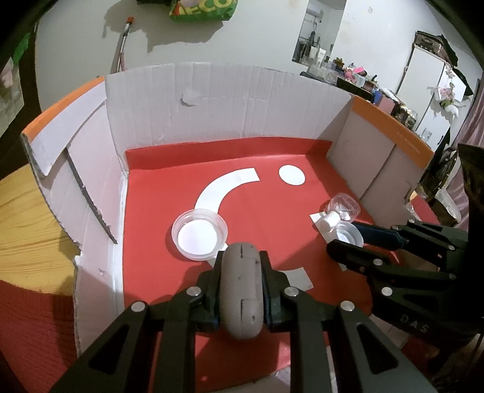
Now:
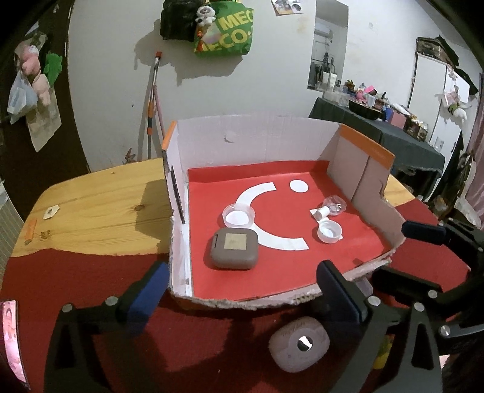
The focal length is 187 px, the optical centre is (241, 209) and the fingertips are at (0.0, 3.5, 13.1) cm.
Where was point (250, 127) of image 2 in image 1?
[224, 82]
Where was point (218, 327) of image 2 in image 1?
out of view
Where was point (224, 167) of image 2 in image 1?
[182, 144]
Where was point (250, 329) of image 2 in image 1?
out of view
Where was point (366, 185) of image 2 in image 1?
[385, 183]
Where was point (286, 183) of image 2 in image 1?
[274, 169]
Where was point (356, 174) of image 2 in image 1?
[372, 166]
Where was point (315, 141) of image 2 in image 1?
[314, 112]
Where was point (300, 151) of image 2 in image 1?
[295, 125]
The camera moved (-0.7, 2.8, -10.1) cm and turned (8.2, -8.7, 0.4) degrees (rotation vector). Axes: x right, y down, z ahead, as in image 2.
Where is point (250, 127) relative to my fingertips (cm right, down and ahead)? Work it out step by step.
In image 1: (224, 82)
Lens distortion: too large to triangulate
Depth by eye ≈ 26.1 cm
Right of the camera ≈ 1.3 cm
Down from the camera ≈ -12.3 cm
Offset = (right, down, depth) - fingertips = (1.3, -12.3, 26.1) - (0.0, 3.5, 13.1) = (1.3, -15.8, 13.0) cm
Is that point where the fingertips would close? no
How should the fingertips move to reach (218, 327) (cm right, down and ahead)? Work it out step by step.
In image 1: out of view, so can't triangulate
Depth by eye ≈ 14.5 cm
Right of the camera ≈ -2.1 cm
Down from the camera ≈ 10.8 cm
Offset = (right, down, depth) - fingertips = (-2.1, 10.8, 14.5) - (0.0, 3.5, 13.1) = (-2.1, 7.3, 1.4) cm
Is that point where the fingertips would close? no
